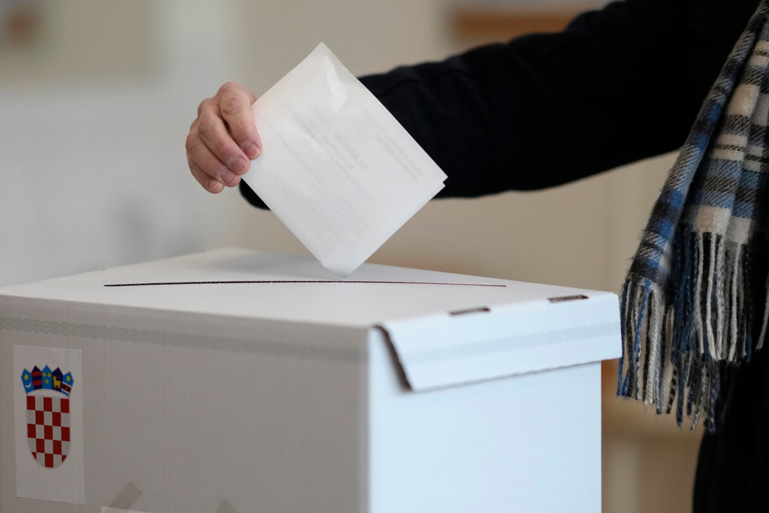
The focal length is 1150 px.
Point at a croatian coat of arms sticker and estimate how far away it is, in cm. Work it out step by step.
Position in the image: (48, 424)
Edges: (45, 348), (55, 501)
Apparent size = √((55 - 45)² + (501 - 348)²) = 153 px
Actual size ≈ 11.9 cm
Distance from the camera = focal length × actual size / apparent size = 1150 × 11.9 / 153 = 89.4 cm
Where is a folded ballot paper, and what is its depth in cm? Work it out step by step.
Position in the image: (338, 163)
Edges: (291, 70), (377, 248)
Apparent size = √((377 - 291)² + (248 - 70)²) = 198 px
Actual size ≈ 16.3 cm
Distance from the camera = focal length × actual size / apparent size = 1150 × 16.3 / 198 = 94.7 cm
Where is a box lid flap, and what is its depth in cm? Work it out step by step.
Position in the image: (506, 338)
Edges: (398, 355), (619, 322)
Apparent size = √((619 - 398)² + (355 - 322)²) = 223 px
Actual size ≈ 16.4 cm
Distance from the camera = focal length × actual size / apparent size = 1150 × 16.4 / 223 = 84.6 cm
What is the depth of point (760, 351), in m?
1.049
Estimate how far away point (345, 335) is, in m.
0.792
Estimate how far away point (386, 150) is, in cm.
94.3
